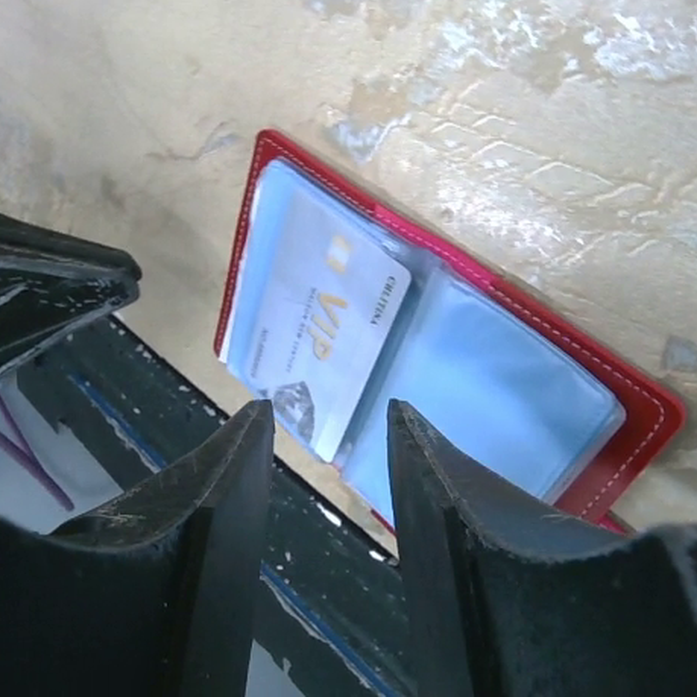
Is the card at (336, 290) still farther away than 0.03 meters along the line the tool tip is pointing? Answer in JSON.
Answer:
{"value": true}
